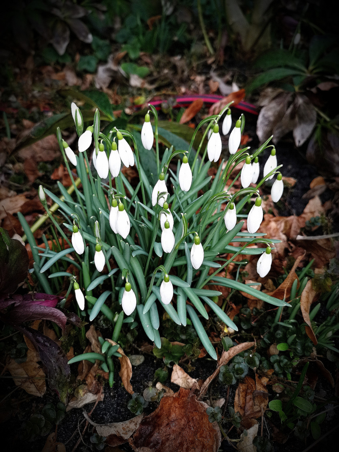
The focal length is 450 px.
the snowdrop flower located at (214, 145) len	1.1 inches.
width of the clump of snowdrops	8.4 inches.
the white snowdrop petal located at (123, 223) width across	0.4 inches.
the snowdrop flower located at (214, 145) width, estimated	0.4 inches.
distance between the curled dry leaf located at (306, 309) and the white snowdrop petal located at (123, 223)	7.0 inches.
